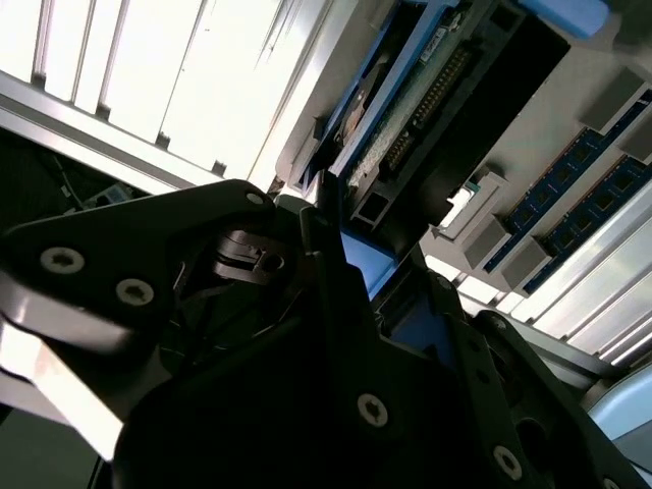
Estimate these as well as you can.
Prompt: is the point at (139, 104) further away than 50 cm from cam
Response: nope

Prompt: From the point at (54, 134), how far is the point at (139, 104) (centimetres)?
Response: 6

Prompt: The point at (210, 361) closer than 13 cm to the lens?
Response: yep

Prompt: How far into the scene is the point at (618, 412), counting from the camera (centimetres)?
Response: 34

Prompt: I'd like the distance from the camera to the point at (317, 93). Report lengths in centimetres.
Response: 25

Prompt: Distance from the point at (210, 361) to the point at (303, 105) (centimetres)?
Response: 21

